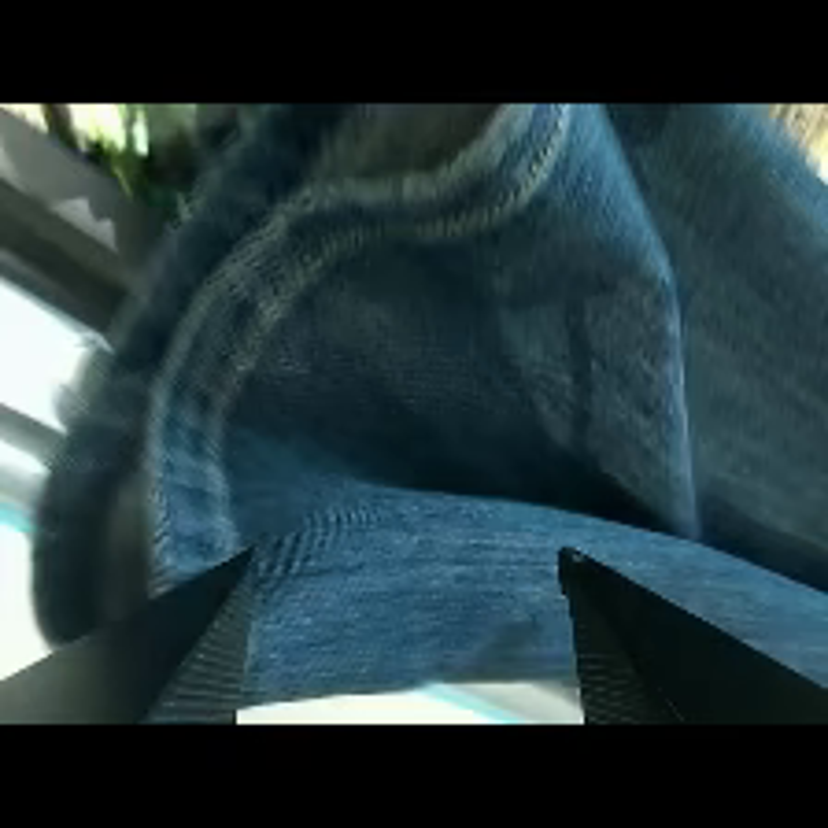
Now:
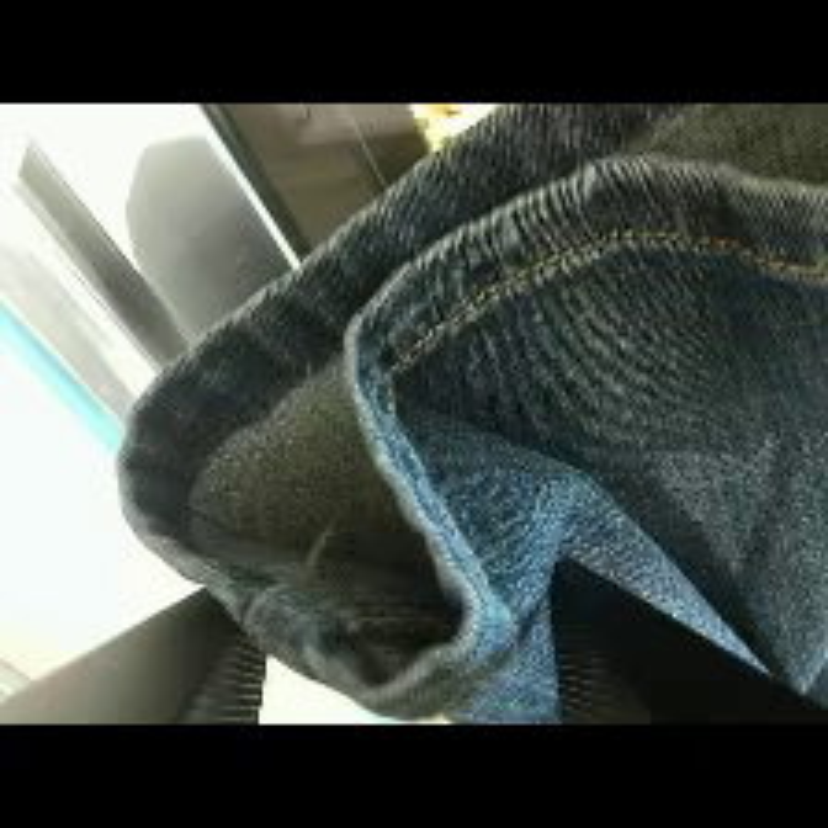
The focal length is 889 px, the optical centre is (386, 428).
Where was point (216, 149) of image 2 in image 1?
[20, 301]
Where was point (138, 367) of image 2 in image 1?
[39, 469]
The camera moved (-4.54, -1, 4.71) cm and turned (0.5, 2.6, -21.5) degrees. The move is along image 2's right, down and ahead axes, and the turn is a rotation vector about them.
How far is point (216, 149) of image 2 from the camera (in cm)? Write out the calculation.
In image 1: (20, 301)
Lens distortion: small
Without the rotation = (20, 301) rotated by (-0.5, -2.6, 21.5) degrees = (46, 172)
Disparity in x = 46 - 216 = -170 px
Pixels from centre = 46 - 386 = -340 px
Depth = (focal length × move right - pixels from centre × move ahead) / disparity = (889 × (-4.54) - (-340) × 4.71) / (-170) = (-4036.06 - (-1601.4)) / (-170) = -2434.66 / (-170) = 14.3 cm
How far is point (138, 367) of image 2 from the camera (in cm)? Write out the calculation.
In image 1: (39, 469)
Lens distortion: small
Without the rotation = (39, 469) rotated by (-0.5, -2.6, 21.5) degrees = (1, 337)
Disparity in x = 1 - 138 = -137 px
Pixels from centre = 1 - 386 = -385 px
Depth = (focal length × move right - pixels from centre × move ahead) / disparity = (889 × (-4.54) - (-385) × 4.71) / (-137) = (-4036.06 - (-1813.35)) / (-137) = -2222.71 / (-137) = 16.2 cm
